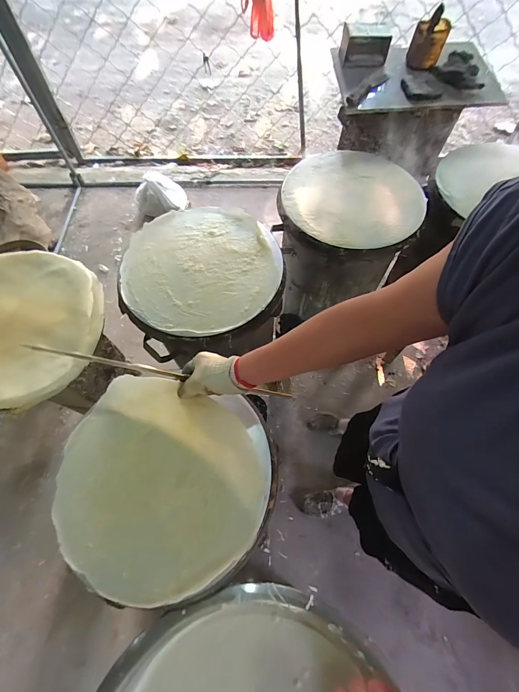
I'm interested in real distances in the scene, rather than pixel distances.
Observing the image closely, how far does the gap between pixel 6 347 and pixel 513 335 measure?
853 mm

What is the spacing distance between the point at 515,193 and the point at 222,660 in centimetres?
83.7

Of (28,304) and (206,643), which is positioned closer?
(206,643)

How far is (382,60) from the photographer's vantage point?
102.3 centimetres

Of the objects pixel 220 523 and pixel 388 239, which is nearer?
pixel 220 523

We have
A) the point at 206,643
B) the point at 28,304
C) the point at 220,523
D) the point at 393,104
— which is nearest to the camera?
the point at 220,523

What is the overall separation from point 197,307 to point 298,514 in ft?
3.285

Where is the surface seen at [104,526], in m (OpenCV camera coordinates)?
(-0.263, 0.305, 0.539)

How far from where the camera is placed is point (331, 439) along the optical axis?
4.589 ft

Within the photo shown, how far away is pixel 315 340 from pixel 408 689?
4.729ft

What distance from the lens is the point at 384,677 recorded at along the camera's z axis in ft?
1.710

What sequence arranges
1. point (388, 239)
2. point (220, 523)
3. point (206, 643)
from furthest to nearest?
point (388, 239), point (206, 643), point (220, 523)

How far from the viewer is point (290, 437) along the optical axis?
1.407 metres

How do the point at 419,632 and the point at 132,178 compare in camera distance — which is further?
the point at 132,178

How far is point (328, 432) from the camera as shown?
4.538ft

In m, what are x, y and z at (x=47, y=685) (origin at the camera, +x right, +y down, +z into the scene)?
(-0.677, 1.086, 1.017)

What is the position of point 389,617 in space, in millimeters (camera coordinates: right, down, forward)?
(474, 991, 1162)

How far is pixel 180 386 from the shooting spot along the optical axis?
553mm

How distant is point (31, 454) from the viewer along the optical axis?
1443mm

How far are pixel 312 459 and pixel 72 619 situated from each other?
1098 mm

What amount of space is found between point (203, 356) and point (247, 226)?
44.8 centimetres

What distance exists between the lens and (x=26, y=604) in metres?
1.177

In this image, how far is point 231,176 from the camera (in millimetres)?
2247
